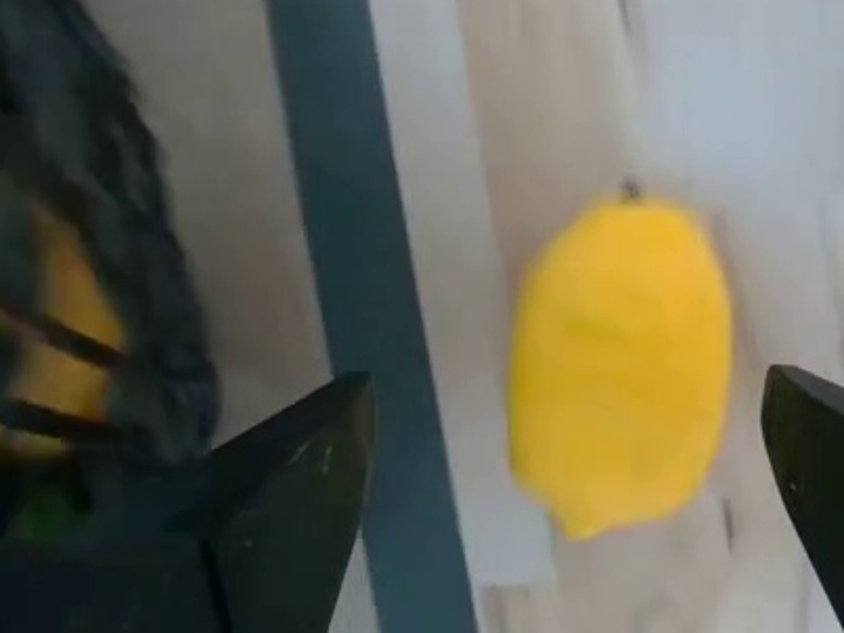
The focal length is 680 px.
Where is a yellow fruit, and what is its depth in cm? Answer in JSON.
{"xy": [625, 338], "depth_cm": 12.5}
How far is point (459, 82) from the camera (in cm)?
16.5
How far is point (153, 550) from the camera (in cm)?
5.3
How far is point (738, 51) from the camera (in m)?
0.16
